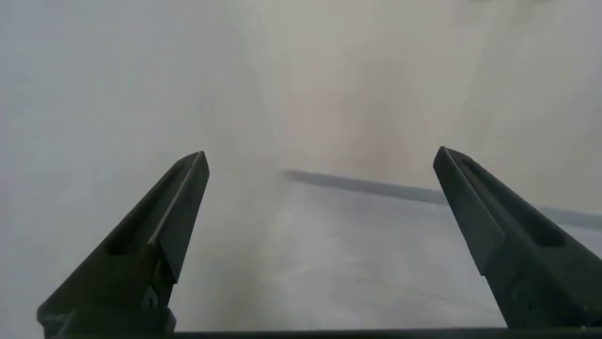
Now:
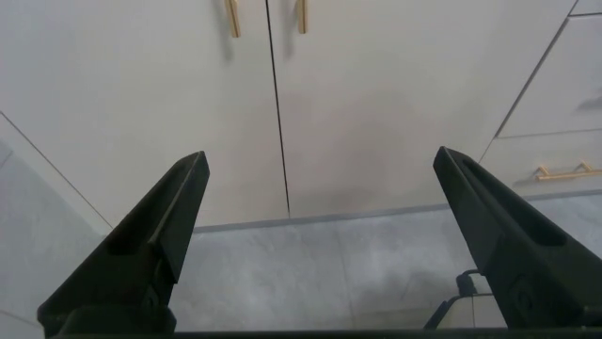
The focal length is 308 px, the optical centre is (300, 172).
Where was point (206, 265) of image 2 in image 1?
[355, 217]
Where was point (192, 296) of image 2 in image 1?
[341, 238]
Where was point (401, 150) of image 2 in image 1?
[599, 144]
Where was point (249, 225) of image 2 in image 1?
[398, 196]
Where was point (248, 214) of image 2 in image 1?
[412, 179]
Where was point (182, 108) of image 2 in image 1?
[409, 67]
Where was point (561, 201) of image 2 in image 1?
out of view
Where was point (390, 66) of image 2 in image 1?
out of view
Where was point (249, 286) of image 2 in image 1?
[392, 245]
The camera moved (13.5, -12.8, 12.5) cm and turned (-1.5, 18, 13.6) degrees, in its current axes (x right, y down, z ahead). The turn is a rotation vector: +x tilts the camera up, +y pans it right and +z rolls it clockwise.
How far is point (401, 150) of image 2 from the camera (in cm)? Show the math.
Same point in image 1: (599, 144)
Lens distortion: small
Without the rotation = (599, 144) rotated by (1.5, -18, -13.6) degrees = (441, 96)
Shift in y = 96 - 150 = -54 px
Pixels from centre = 96 - 172 = -76 px
Depth = (focal length * move down - pixels from centre * move ahead) / shift = (308 * (-12.8) - (-76) * 12.5) / (-54) = (-3942.4 - (-950)) / (-54) = -2992.4 / (-54) = 55.4 cm
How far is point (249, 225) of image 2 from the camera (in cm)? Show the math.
Same point in image 1: (398, 196)
Lens distortion: small
Without the rotation = (398, 196) rotated by (1.5, -18, -13.6) degrees = (301, 176)
Shift in x = 301 - 249 = 52 px
Pixels from centre = 301 - 300 = 1 px
Depth = (focal length * move right - pixels from centre * move ahead) / shift = (308 * 13.5 - 1 * 12.5) / 52 = (4158 - 12.5) / 52 = 4145.5 / 52 = 79.7 cm
